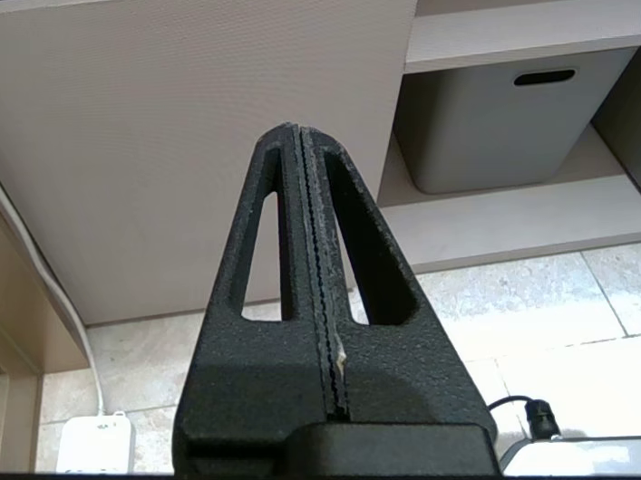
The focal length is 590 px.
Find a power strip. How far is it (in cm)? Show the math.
Pixel: (95, 451)
Edges: (59, 442), (133, 444)
Size in pixels = √((133 − 59)² + (444 − 442)²) = 74 px
Physical size ≈ 10.0 cm
Depth = focal length × physical size ÷ size in pixels = 590 × 10.0 ÷ 74 = 79.7 cm
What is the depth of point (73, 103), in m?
0.55
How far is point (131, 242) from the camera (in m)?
0.74
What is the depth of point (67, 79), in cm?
52.8
